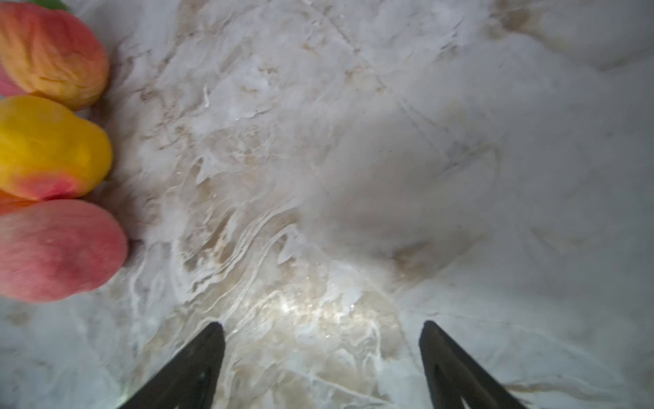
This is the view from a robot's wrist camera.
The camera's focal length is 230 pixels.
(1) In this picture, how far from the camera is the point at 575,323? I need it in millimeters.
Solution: 128 mm
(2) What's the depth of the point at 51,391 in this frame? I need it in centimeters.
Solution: 24.5 cm
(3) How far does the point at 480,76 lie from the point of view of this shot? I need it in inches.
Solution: 5.4 in
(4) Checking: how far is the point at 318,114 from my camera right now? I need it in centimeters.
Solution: 16.4 cm
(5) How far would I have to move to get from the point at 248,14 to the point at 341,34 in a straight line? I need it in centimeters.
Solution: 7.8 cm
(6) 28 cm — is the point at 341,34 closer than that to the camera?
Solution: yep
